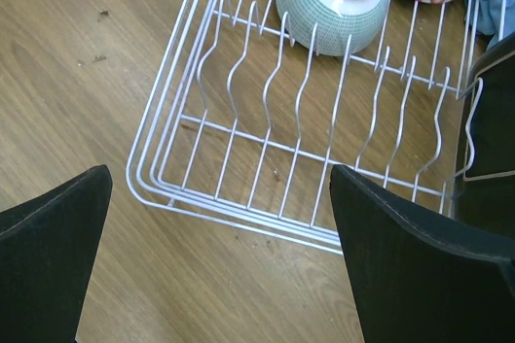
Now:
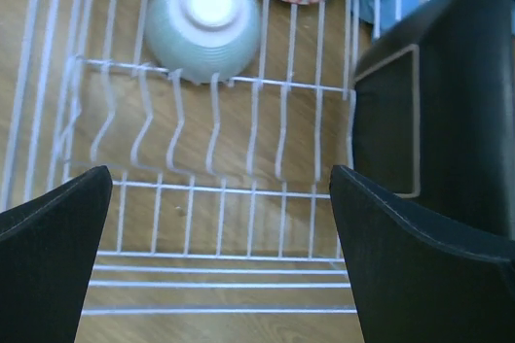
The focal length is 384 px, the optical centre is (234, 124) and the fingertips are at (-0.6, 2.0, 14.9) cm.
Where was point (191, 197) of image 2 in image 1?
[294, 162]
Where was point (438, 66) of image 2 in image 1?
out of view
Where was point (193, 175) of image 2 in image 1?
[299, 139]
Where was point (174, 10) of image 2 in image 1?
out of view
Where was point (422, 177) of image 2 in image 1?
out of view
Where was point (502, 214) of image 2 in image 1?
out of view
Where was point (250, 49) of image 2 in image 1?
[376, 29]
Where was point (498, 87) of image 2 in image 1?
out of view
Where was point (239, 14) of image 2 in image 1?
out of view
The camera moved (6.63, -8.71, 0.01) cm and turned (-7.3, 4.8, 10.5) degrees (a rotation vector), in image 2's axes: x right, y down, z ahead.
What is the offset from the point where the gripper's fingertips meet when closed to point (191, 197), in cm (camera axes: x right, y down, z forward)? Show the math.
Match in image 1: (294, 162)
Lens distortion: small
Corrected for the turn = (294, 162) rotated by (7.3, -4.8, -10.5) degrees = (263, 105)
Disparity in y = 105 − 197 = -92 px
Pixels from centre = 105 − 124 = -19 px
Depth = (focal length × move down − pixels from centre × move ahead) ÷ disparity = (384 × (-8.71) − (-19) × 0.01) ÷ (-92) = (-3344.64 − (-0.19)) ÷ (-92) = -3344.45 ÷ (-92) = 36.4 cm
Right of the camera = (x − centre x) × depth ÷ focal length = (191 − 234) × 36.4 ÷ 384 = -4.1 cm
Down from the camera = (y − centre y) × depth ÷ focal length = (197 − 124) × 36.4 ÷ 384 = 6.9 cm
From the fingertips = (right, down, depth) − fingertips = (-4.1, 6.9, 36.4) − (-0.6, 2.0, 14.9) = (-3.5, 4.9, 21.5) cm
Is that point where the fingertips would close? no
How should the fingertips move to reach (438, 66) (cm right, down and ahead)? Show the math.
Match in image 1: out of view, so can't triangulate
Depth by eye ≈ 23.7 cm
Right of the camera ≈ 12.8 cm
Down from the camera ≈ -3.6 cm
From the fingertips = (right, down, depth) − fingertips = (12.8, -3.6, 23.7) − (-0.6, 2.0, 14.9) = (13.4, -5.6, 8.8) cm
Is that point where the fingertips would close? no
